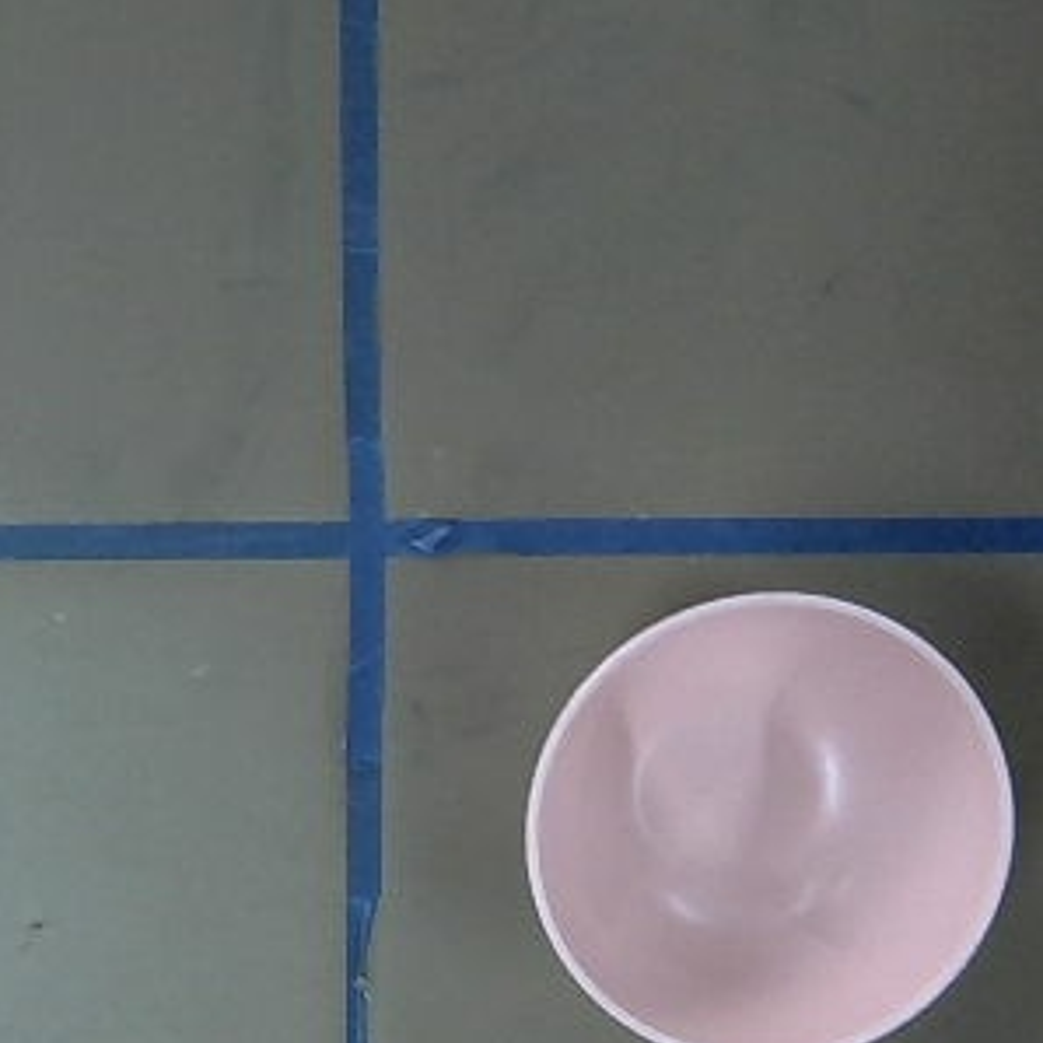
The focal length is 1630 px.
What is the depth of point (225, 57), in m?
0.417
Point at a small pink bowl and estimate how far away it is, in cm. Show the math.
Pixel: (768, 834)
Edges: (598, 1000), (940, 659)
Size in the image = √((940 − 598)² + (1000 − 659)²) = 483 px
Actual size ≈ 12.0 cm
Depth = focal length × actual size / size in the image = 1630 × 12.0 / 483 = 40.5 cm
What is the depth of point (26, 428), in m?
0.433
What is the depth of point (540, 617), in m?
0.442
